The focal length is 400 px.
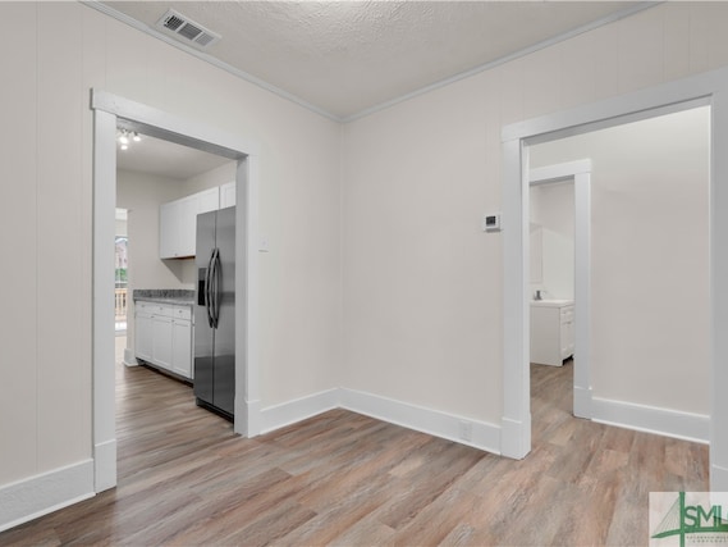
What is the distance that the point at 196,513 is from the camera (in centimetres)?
208

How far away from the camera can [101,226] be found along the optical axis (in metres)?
2.28

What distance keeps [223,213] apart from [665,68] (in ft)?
10.7

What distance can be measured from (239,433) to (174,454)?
1.59ft

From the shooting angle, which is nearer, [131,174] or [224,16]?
[224,16]

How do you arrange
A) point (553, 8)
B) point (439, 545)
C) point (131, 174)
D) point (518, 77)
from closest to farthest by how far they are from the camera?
point (439, 545), point (553, 8), point (518, 77), point (131, 174)

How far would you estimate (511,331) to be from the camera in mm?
2697

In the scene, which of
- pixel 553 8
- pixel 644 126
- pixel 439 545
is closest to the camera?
pixel 439 545

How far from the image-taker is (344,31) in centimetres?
250

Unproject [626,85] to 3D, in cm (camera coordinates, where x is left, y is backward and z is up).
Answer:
(-152, -229, 109)

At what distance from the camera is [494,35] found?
8.26 feet

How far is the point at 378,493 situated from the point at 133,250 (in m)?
5.23

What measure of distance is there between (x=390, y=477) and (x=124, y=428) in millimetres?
2269

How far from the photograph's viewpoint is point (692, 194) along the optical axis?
9.84 feet

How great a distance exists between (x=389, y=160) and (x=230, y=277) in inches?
66.8

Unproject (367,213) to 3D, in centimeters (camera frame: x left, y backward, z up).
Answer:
(-4, -367, 55)

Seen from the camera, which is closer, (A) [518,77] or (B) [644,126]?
(A) [518,77]

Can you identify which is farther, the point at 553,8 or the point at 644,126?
the point at 644,126

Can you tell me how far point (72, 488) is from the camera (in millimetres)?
2159

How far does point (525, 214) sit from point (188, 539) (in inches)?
104

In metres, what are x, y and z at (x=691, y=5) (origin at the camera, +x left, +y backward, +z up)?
(-1.73, -2.08, 1.41)

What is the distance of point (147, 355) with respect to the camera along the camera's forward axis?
542 centimetres

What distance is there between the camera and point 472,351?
294cm
